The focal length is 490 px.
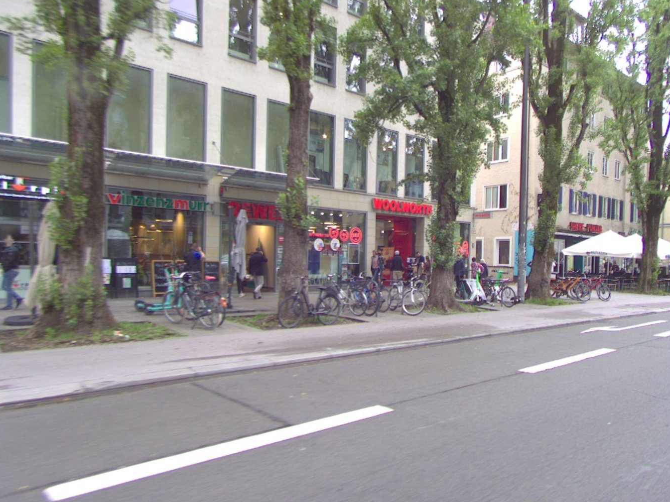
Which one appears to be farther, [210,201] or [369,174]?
[369,174]

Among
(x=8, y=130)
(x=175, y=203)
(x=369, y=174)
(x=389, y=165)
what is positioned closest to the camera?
(x=8, y=130)

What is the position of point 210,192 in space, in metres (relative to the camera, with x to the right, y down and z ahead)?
(-4.41, -2.01, 17.80)

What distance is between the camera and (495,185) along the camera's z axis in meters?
33.6

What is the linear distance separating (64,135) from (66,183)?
0.99 m

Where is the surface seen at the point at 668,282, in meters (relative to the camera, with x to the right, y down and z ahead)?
(19.61, 1.80, 28.41)

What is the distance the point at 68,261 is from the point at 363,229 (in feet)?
48.4

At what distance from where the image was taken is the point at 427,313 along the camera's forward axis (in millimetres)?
13766

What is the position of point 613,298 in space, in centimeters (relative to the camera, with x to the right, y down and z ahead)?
(1211, 198, 2105)

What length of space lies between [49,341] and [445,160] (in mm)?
10682

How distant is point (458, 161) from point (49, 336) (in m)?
10.6

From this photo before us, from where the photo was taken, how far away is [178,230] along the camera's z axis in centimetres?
2560

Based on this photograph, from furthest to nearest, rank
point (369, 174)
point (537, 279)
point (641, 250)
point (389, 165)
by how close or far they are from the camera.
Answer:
point (641, 250)
point (389, 165)
point (369, 174)
point (537, 279)

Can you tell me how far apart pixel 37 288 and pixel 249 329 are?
4.50 meters

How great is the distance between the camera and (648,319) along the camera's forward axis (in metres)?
14.1

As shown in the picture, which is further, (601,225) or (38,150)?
(601,225)

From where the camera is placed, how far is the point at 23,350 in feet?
24.9

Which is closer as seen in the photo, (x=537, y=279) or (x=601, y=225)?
(x=537, y=279)

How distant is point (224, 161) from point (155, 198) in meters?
3.91

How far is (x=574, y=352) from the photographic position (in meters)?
8.43

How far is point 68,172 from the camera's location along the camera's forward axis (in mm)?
8741

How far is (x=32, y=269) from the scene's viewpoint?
413 inches

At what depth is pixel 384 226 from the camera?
27.4m
